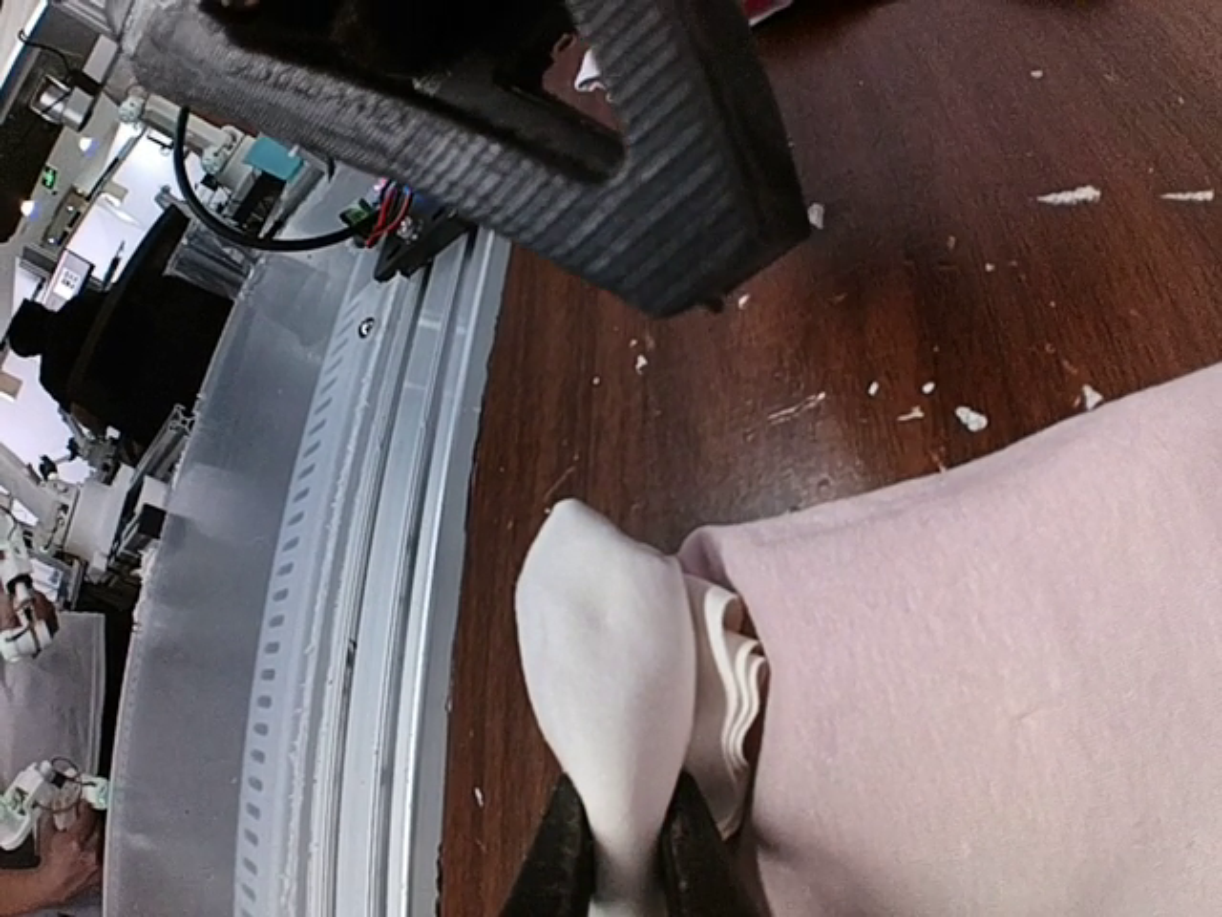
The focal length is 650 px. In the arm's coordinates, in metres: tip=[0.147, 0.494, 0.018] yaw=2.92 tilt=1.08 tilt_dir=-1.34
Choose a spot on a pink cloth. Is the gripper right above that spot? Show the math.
Pink cloth: pixel (990, 635)
Where the gripper would land: (673, 800)
Gap right in the picture ≈ 0.057 m
Gap up in the picture ≈ 0.017 m
Picture right, in the arm's axes = (cos(yaw), sin(yaw)) = (cos(2.92), sin(2.92)) = (-0.976, 0.220)
Picture up, in the arm's axes = (-sin(yaw), cos(yaw)) = (-0.220, -0.976)
Move = gap right × picture right + gap up × picture up = 0.057 × (-0.976, 0.220) + 0.017 × (-0.220, -0.976) = (-0.059, -0.004) m
Target = tip + move = (0.147, 0.494) + (-0.059, -0.004) = (0.088, 0.490) m
Distance to move = √((-0.059)² + (-0.004)²) = 0.059 m
Lined up (within 0.02 m)? 0.059 ≥ 0.02, so no
